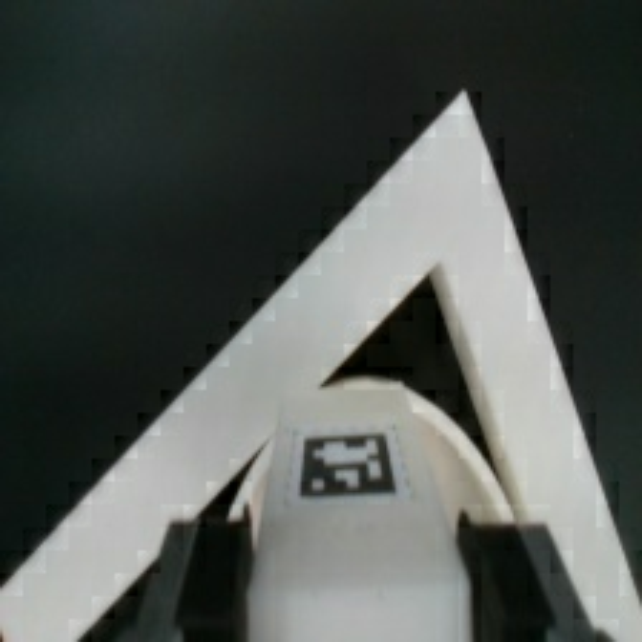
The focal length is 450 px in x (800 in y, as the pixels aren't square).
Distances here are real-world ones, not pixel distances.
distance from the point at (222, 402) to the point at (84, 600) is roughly 0.056 m
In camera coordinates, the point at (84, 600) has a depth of 0.141 m.
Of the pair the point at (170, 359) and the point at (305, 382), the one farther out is the point at (170, 359).
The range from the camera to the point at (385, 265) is 0.133 m.
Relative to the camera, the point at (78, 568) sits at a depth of 0.141 m.
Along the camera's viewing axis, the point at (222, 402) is 0.137 m out.
